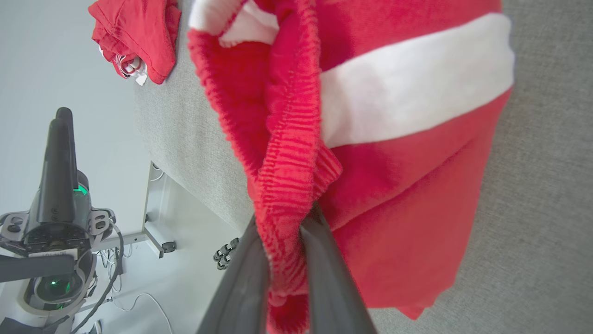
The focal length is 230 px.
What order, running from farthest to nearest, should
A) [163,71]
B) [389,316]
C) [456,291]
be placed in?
[163,71] > [389,316] > [456,291]

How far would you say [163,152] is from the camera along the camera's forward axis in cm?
36.6

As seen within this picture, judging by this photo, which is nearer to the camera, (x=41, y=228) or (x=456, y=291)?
(x=456, y=291)

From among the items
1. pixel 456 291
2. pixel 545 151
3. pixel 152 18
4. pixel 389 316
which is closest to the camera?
pixel 545 151

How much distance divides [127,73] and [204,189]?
0.776 feet

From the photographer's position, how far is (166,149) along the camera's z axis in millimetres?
357

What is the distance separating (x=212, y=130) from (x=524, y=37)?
0.260 meters

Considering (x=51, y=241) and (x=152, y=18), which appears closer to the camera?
(x=51, y=241)

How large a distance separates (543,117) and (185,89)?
1.076 ft

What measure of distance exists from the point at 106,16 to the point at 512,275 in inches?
18.48

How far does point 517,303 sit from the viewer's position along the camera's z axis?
0.111 metres

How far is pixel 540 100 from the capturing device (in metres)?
0.098

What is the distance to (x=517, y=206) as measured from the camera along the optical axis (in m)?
0.107

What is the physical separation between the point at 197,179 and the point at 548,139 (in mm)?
323

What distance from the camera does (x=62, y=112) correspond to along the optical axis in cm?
16.2

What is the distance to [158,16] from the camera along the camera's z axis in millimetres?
263

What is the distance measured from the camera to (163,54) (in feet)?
0.929

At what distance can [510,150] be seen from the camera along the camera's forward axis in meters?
0.106

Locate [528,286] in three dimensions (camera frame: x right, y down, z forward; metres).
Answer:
(0.117, 0.061, 0.108)

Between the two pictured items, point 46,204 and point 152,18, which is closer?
point 46,204

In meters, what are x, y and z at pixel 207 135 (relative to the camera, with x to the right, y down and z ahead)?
(-0.105, -0.037, 0.270)

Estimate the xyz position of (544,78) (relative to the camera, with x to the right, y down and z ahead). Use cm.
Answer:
(11.2, -4.0, 9.6)

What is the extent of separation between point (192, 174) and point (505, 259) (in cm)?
32.1
